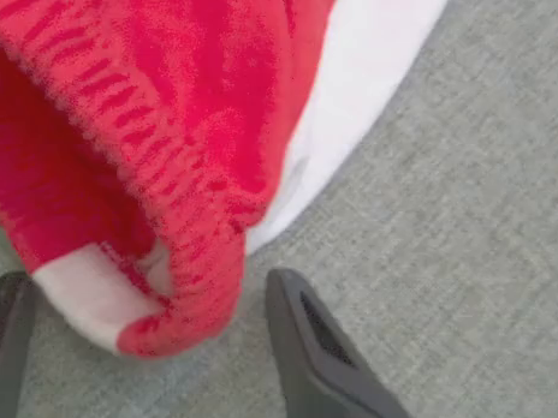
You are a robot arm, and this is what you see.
* **distance camera to the point at (48, 72):** 6.7 cm
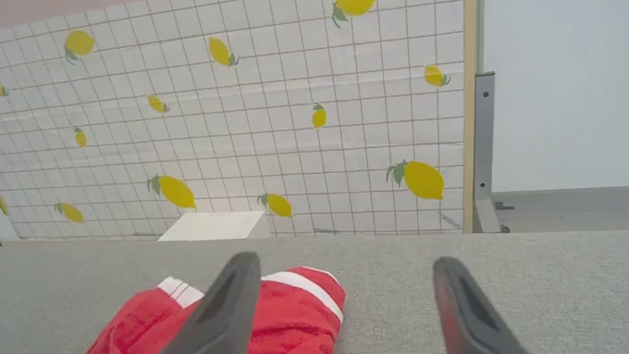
* **distance camera to the point at (483, 152):** 101.9 cm
